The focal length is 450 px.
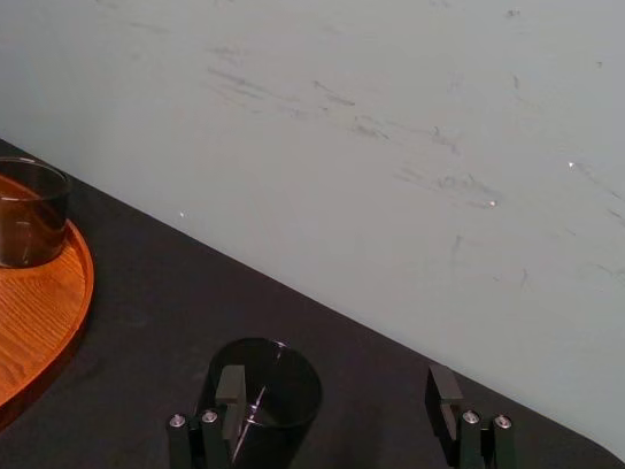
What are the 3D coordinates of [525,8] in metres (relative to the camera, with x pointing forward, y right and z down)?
(0.321, 0.152, -0.161)

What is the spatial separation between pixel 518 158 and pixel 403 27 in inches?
5.34

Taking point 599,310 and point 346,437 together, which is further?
point 599,310

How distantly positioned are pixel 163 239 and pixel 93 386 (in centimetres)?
19.0

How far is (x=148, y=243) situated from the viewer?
0.427 metres

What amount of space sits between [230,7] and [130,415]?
0.326 m

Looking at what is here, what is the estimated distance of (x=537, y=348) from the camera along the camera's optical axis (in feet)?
1.296

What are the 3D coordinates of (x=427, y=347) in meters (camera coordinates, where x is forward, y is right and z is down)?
(0.429, 0.111, 0.109)

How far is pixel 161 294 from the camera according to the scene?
36.7 centimetres

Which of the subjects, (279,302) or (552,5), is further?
(279,302)

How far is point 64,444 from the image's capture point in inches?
9.31

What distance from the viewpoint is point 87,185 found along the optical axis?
480 millimetres

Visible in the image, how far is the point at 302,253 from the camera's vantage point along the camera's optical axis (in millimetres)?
440

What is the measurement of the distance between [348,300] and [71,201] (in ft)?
0.941

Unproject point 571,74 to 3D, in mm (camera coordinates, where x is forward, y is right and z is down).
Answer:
(325, 188, -116)

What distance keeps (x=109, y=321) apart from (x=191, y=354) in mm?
63

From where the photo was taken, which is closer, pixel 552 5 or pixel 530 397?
pixel 552 5

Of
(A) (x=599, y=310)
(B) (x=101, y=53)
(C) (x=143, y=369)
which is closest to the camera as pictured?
(C) (x=143, y=369)

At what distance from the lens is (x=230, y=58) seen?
15.78 inches

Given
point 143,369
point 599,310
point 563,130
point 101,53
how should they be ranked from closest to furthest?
point 143,369 → point 563,130 → point 599,310 → point 101,53

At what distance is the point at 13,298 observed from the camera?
30.6 cm

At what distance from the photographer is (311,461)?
278mm

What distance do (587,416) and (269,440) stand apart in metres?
0.328
